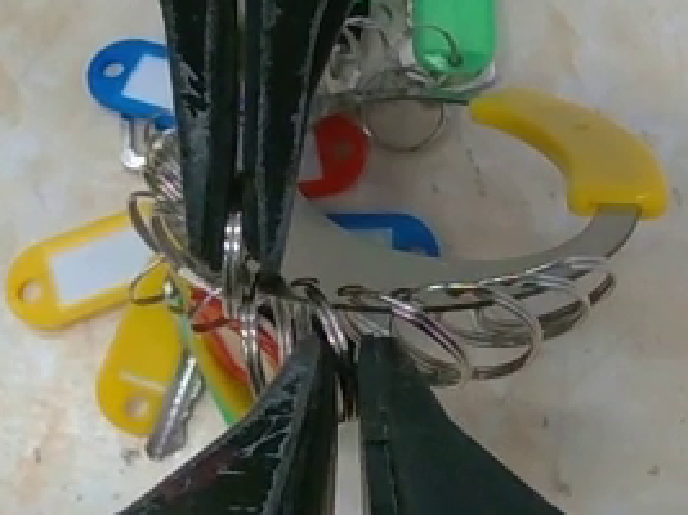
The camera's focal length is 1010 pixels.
Which one is less deep in the scene, point (x=292, y=19) or point (x=47, y=366)? Use a full sentence. Of point (x=292, y=19) and point (x=47, y=366), nearest the camera position is point (x=292, y=19).
what is distance of point (x=271, y=212) to the camera
(Unit: centimeters) Use a full sentence. Point (x=271, y=212) lies at roughly 14cm from the camera.
how far apart point (x=686, y=68) and point (x=410, y=248)
(Unit: centimeters) Use a full sentence. A straight line from point (x=686, y=68) to point (x=410, y=248) would be 9cm long.
